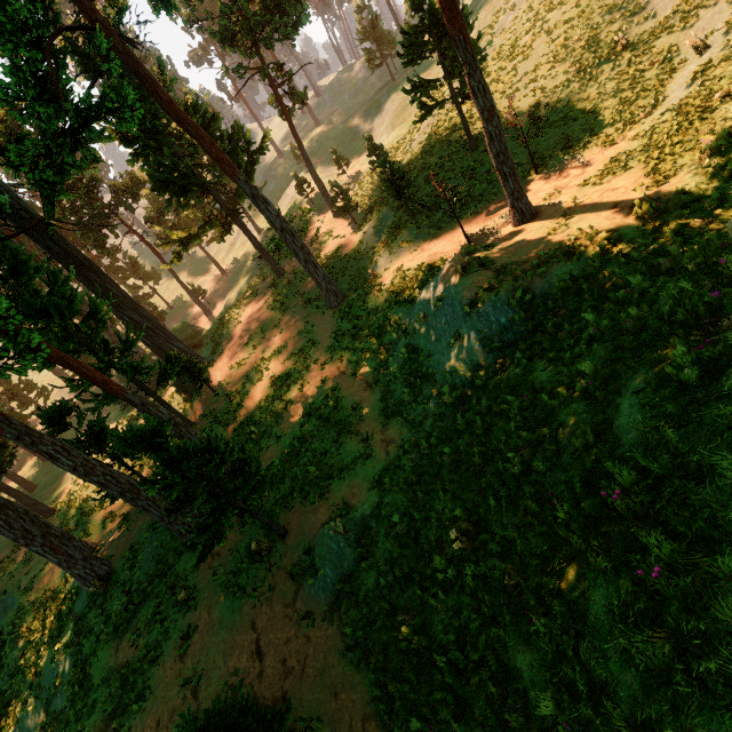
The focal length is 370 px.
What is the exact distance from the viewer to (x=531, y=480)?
20.1ft

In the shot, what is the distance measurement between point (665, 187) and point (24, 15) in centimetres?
2173

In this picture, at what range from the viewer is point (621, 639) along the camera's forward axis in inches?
136

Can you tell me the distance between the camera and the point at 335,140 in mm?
50969

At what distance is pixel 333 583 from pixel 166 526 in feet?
26.0

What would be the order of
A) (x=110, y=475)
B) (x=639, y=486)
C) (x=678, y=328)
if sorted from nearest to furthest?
(x=639, y=486) → (x=678, y=328) → (x=110, y=475)

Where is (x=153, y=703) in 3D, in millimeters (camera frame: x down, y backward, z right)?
(9696, -10500, -6087)

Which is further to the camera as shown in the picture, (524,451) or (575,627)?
(524,451)

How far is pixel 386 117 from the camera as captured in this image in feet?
141

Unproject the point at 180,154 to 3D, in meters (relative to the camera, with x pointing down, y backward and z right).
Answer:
(-14.77, -25.61, -13.00)

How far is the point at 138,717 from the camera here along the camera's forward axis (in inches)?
410

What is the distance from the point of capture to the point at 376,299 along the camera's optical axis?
18.8 meters

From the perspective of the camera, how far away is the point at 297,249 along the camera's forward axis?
68.9 feet

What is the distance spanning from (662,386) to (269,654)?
11.3 metres

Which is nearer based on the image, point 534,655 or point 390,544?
point 534,655

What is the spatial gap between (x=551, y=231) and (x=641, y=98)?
323 inches

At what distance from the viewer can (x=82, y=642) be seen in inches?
518

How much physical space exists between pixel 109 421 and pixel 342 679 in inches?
1467

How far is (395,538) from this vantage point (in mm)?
10000

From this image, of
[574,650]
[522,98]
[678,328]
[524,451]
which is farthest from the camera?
[522,98]

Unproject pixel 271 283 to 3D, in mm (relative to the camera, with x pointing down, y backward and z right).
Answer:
(-7119, -31422, -8101)

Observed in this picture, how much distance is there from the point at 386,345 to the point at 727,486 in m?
13.4

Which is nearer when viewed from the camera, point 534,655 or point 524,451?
point 534,655
